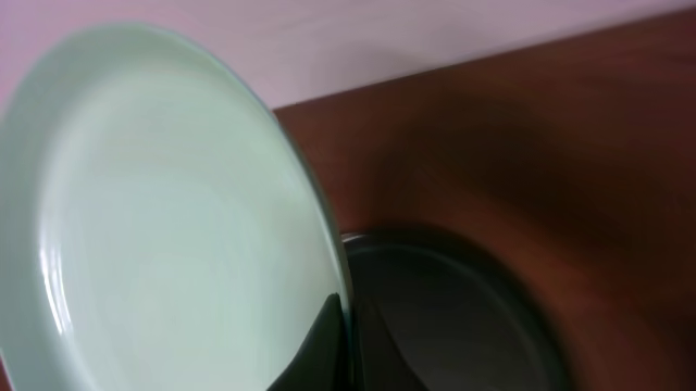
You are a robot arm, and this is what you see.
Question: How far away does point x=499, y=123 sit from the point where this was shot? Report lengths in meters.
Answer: 0.446

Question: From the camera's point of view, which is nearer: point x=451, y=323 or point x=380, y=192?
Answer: point x=451, y=323

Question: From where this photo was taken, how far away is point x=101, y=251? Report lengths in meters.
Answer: 0.156

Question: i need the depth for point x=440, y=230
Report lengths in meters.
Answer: 0.417

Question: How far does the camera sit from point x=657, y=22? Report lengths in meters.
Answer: 0.424

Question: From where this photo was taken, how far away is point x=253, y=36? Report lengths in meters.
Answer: 0.471

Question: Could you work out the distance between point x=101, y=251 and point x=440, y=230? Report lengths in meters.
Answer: 0.343

